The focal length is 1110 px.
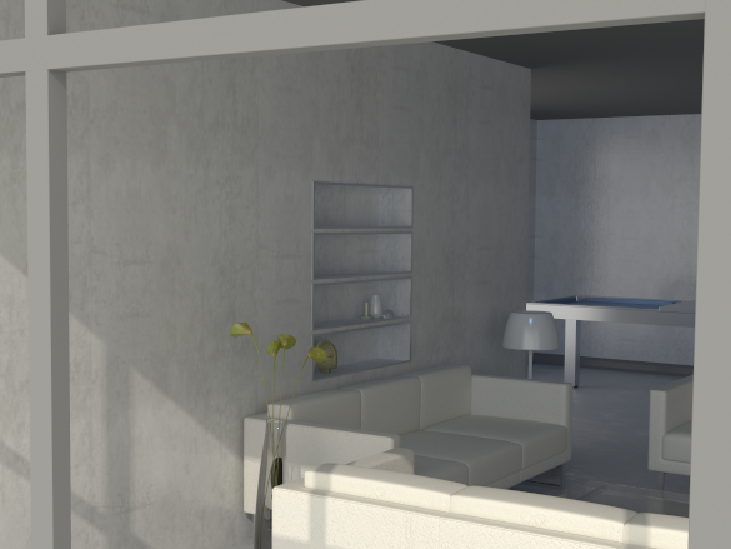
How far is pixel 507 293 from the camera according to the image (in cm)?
726

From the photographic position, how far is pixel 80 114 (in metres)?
4.22

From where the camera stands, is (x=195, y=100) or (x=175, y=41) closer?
(x=175, y=41)

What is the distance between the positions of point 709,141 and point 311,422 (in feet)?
13.5

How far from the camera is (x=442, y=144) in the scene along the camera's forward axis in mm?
6479

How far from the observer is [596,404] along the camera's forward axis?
8924 mm

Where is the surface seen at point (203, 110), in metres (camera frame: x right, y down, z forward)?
(-0.69, -0.70, 4.77)

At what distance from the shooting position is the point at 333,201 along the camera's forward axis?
5954mm

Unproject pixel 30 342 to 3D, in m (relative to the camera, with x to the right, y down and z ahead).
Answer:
(-0.51, 0.10, 1.70)

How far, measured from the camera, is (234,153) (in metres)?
4.95

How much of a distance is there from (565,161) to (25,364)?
7940 millimetres

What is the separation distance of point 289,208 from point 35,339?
362 centimetres

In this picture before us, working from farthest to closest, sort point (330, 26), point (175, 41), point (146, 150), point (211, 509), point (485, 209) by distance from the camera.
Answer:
1. point (485, 209)
2. point (211, 509)
3. point (146, 150)
4. point (175, 41)
5. point (330, 26)

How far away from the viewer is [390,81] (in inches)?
236

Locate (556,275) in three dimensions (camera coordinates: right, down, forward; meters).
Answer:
(1.95, 0.01, 11.24)

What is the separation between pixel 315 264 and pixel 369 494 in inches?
94.1

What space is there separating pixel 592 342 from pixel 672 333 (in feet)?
2.72

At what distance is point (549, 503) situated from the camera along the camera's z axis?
329cm

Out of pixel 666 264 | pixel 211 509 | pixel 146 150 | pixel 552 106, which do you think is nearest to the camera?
pixel 146 150

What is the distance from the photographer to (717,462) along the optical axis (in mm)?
1120

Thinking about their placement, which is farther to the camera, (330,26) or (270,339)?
(270,339)

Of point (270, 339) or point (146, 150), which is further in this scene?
point (270, 339)

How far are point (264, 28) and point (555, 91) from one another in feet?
24.9
